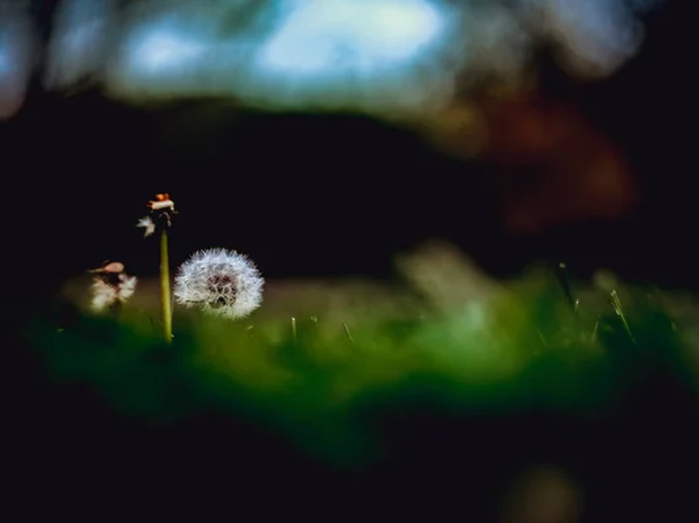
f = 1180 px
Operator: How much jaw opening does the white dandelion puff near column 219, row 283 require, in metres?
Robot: Roughly 0.048 metres.
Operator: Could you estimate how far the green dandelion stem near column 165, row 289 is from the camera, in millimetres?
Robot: 516 millimetres or so.
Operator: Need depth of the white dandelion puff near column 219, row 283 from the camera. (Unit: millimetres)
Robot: The camera is 656 millimetres from the white dandelion puff near column 219, row 283.
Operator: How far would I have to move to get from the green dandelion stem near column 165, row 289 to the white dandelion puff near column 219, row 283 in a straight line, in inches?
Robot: Around 5.5 inches.
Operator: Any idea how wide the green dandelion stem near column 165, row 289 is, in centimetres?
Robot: Looks like 0.3 centimetres.
